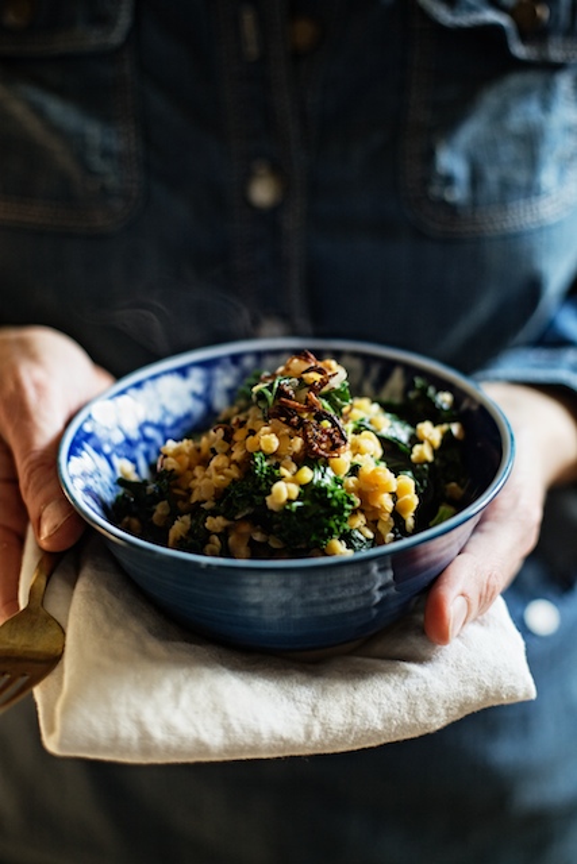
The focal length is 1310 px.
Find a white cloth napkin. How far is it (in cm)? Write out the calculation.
Location: (247, 693)
Edge pixels: (53, 672), (531, 693)
Apparent span = √((531 - 53)² + (693 - 672)²) = 478 px
Physical span ≈ 17.4 cm
Depth = focal length × physical span / apparent span = 1310 × 17.4 / 478 = 47.7 cm
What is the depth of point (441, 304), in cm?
68.2
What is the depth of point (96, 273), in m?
0.68
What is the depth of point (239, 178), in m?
0.66
